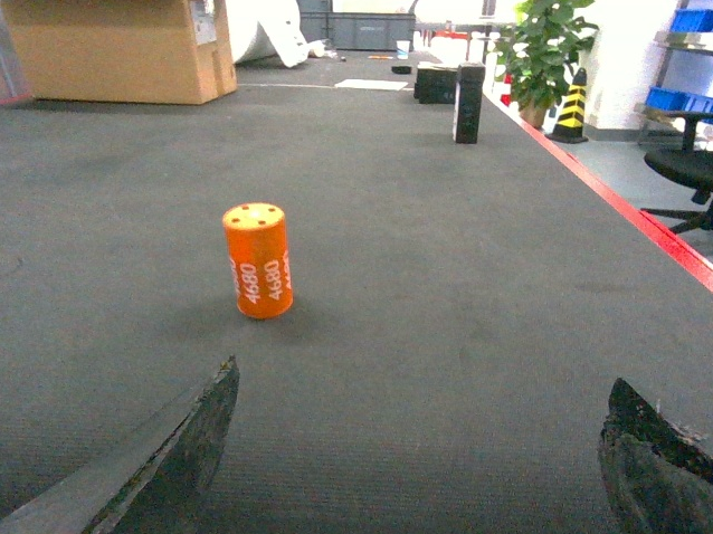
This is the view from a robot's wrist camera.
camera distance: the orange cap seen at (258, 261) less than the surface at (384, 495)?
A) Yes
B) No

B) No

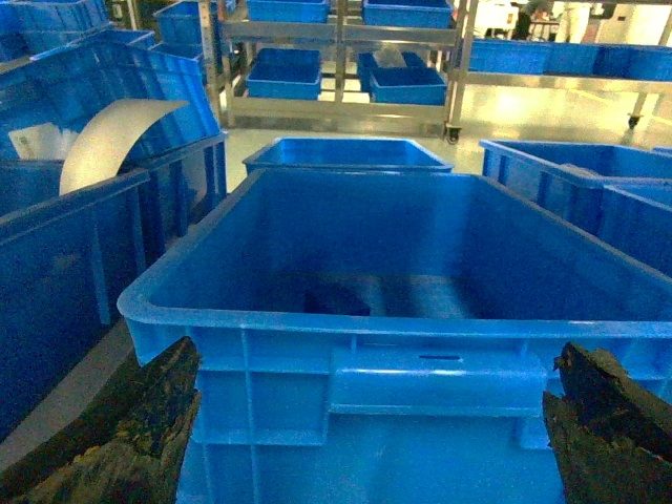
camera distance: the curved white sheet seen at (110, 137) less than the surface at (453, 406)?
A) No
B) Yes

A) No

